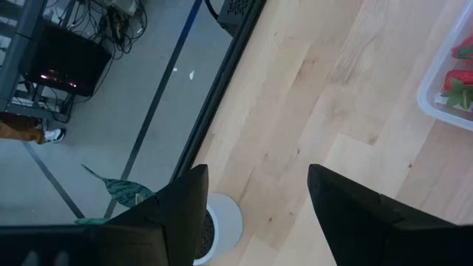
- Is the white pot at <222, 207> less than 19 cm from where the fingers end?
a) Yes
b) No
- b
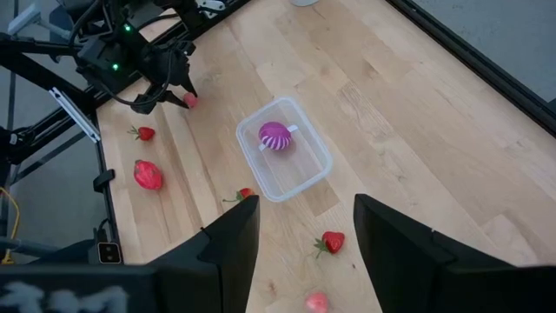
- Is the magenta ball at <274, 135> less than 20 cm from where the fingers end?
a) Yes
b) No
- b
